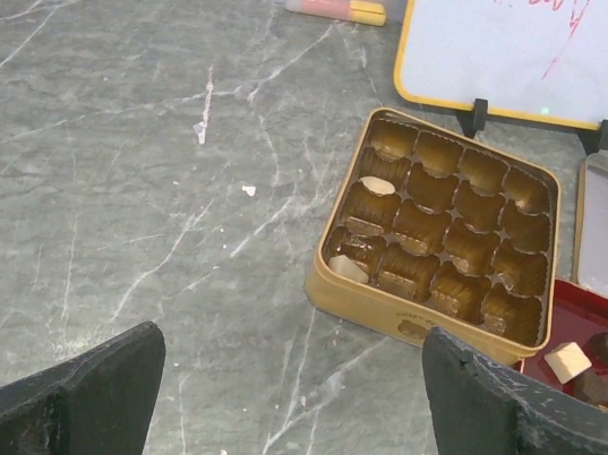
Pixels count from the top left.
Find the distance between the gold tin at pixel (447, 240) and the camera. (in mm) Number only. 404
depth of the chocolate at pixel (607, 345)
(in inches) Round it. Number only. 16
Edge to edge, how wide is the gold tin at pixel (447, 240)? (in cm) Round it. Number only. 18
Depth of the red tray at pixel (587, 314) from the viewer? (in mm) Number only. 439
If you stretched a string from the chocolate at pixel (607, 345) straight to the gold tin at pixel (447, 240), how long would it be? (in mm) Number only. 163
